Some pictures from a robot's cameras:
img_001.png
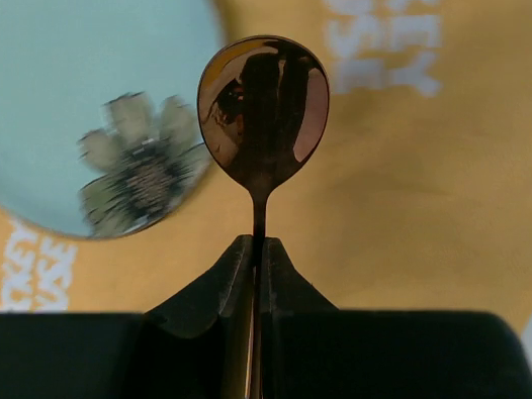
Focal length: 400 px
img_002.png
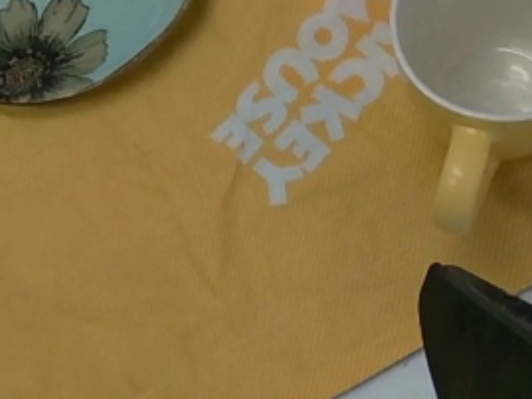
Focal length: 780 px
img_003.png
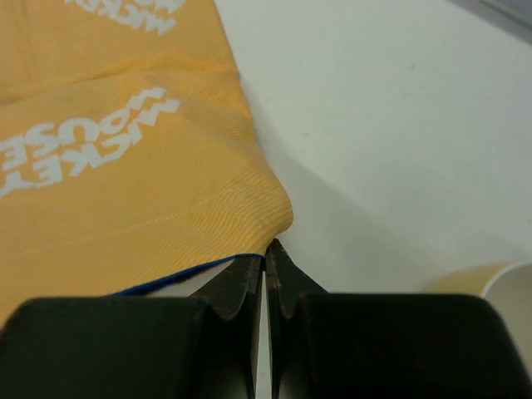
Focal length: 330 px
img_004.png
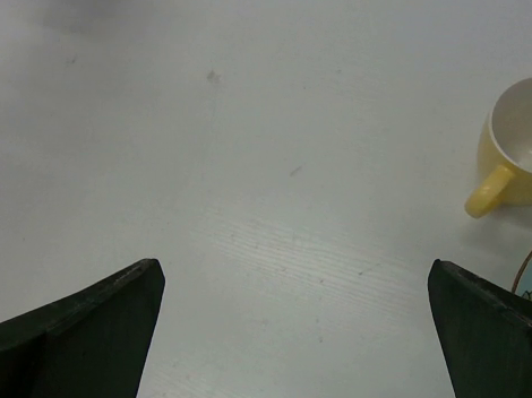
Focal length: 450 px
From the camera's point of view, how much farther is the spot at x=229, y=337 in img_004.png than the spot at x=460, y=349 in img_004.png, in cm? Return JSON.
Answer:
{"answer_cm": 28.9}
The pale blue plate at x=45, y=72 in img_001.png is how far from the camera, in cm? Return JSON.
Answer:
{"answer_cm": 23.2}
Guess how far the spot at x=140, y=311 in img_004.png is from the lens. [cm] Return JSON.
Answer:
{"answer_cm": 13.2}
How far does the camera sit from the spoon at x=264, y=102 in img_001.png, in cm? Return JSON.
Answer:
{"answer_cm": 11.3}
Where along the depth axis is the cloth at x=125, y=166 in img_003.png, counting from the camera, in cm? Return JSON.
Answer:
{"answer_cm": 23.5}
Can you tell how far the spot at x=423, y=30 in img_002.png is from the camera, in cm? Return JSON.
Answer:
{"answer_cm": 32.2}
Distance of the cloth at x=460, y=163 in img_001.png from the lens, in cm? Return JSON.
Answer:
{"answer_cm": 20.5}
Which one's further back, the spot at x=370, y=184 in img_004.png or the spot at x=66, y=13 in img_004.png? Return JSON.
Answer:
{"answer": "spot at x=66, y=13 in img_004.png"}
